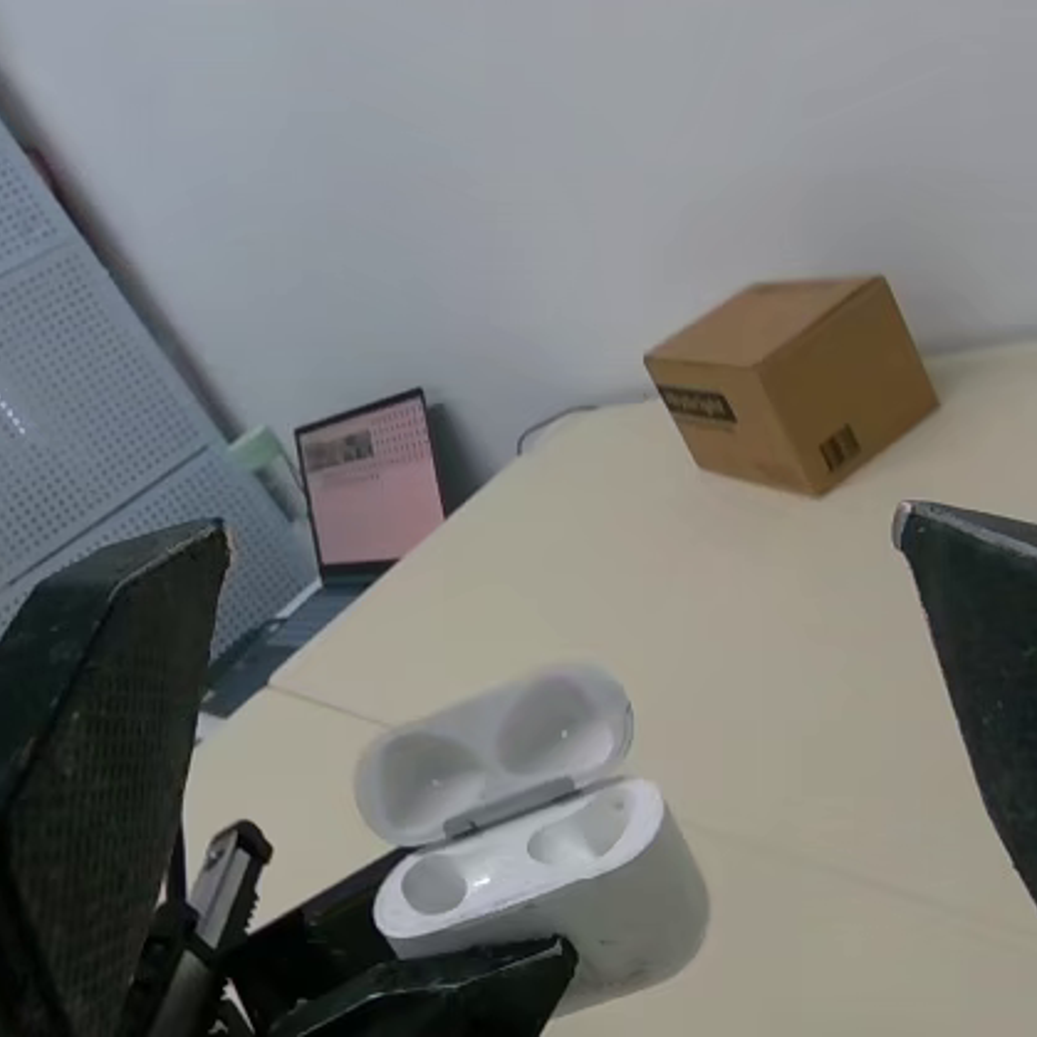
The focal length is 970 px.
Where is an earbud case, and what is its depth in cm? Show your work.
Location: (548, 864)
Endpoints: (376, 917), (662, 799)
Apparent size = sqrt((662 - 376)**2 + (917 - 799)**2) = 309 px
Physical size ~ 5.1 cm
Distance from the camera = focal length * physical size / apparent size = 970 * 5.1 / 309 = 16.0 cm
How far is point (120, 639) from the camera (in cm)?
7.3
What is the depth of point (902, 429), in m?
0.622
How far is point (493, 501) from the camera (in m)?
0.869
